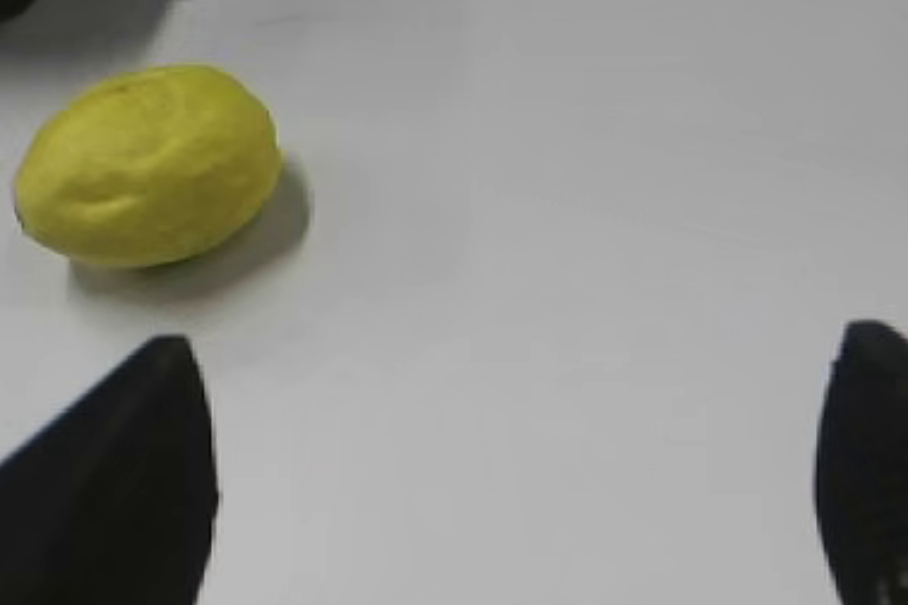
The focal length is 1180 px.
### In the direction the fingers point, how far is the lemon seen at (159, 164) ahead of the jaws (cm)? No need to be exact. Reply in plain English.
The fingertips would come level with the lemon seen at (159, 164) after a forward move of 23 cm.

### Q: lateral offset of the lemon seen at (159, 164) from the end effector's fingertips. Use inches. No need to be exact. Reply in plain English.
To line the gripper up with the lemon seen at (159, 164), it needs to move 4 in to the left.

